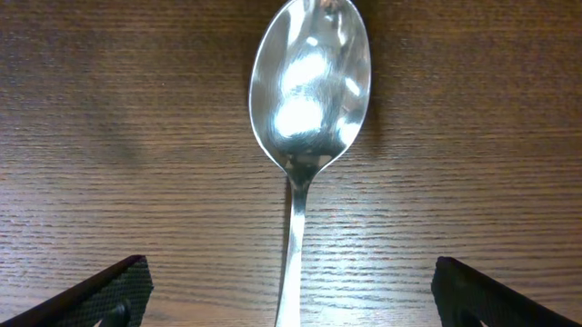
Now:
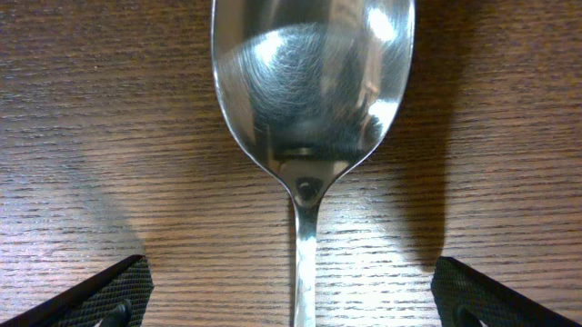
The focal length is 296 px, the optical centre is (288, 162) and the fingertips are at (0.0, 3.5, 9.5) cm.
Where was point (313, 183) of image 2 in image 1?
[305, 170]
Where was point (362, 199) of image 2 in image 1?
[337, 185]
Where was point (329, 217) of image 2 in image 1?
[315, 198]
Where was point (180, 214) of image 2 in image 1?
[207, 192]
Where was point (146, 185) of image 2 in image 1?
[184, 168]
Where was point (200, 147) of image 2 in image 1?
[228, 142]
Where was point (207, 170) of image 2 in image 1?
[231, 159]
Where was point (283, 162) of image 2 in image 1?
[286, 153]
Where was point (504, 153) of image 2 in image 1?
[432, 157]
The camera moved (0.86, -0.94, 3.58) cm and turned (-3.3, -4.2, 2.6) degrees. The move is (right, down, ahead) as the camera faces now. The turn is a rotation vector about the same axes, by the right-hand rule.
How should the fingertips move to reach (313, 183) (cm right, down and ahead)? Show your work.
Match in image 1: (305, 170)
Lens distortion: small
Without the rotation = (305, 170) rotated by (3.3, 4.2, -2.6) degrees = (327, 152)
Parallax in y = 152 - 183 = -31 px
Pixels from centre = 152 - 162 = -10 px
Depth = (focal length × move down - pixels from centre × move ahead) / parallax = (296 × (-0.94) - (-10) × 3.58) / (-31) = (-278.24 - (-35.8)) / (-31) = -242.44 / (-31) = 7.8 cm
Right of the camera = (x - centre x) × depth / focal length = (313 - 288) × 7.8 / 296 = 0.7 cm
Down from the camera = (y - centre y) × depth / focal length = (183 - 162) × 7.8 / 296 = 0.6 cm
Offset = (right, down, depth) - fingertips = (0.7, 0.6, 7.8) - (0.0, 3.5, 9.5) = (0.7, -2.9, -1.7) cm
Is that point where the fingertips would close? no
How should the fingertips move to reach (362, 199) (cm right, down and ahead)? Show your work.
Match in image 1: (337, 185)
Lens distortion: small
Without the rotation = (337, 185) rotated by (3.3, 4.2, -2.6) degrees = (360, 165)
Parallax in y = 165 - 199 = -34 px
Pixels from centre = 165 - 162 = 3 px
Depth = (focal length × move down - pixels from centre × move ahead) / parallax = (296 × (-0.94) - 3 × 3.58) / (-34) = (-278.24 - 10.74) / (-34) = -288.98 / (-34) = 8.5 cm
Right of the camera = (x - centre x) × depth / focal length = (362 - 288) × 8.5 / 296 = 2.1 cm
Down from the camera = (y - centre y) × depth / focal length = (199 - 162) × 8.5 / 296 = 1.1 cm
Offset = (right, down, depth) - fingertips = (2.1, 1.1, 8.5) - (0.0, 3.5, 9.5) = (2.1, -2.4, -1.0) cm
Is that point where the fingertips would close? no
